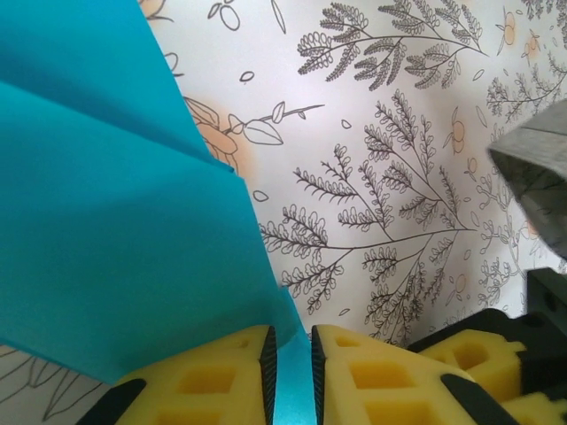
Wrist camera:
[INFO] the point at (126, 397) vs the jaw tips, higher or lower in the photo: lower
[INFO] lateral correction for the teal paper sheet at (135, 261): left
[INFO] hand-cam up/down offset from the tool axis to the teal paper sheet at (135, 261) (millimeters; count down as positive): -33
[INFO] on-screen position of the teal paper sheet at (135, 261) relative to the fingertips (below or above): above
